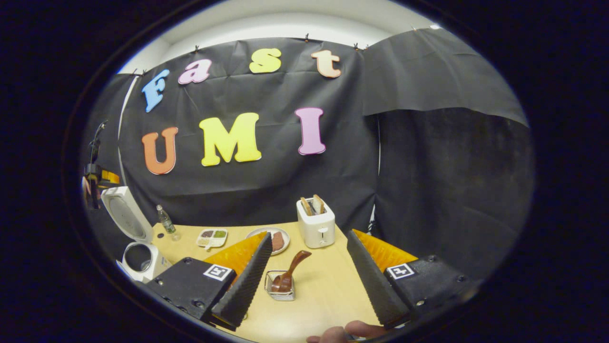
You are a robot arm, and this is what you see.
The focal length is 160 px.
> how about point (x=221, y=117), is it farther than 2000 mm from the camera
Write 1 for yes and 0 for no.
0
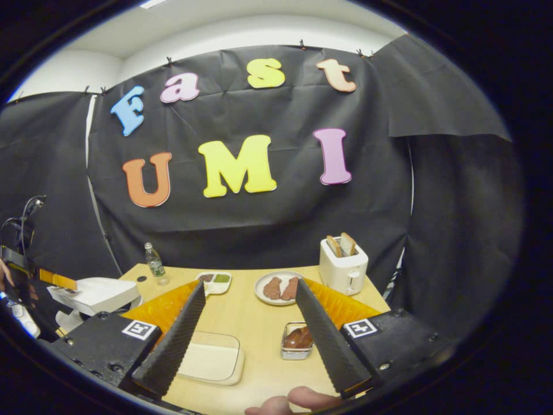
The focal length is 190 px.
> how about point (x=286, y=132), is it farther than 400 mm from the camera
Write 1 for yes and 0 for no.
1
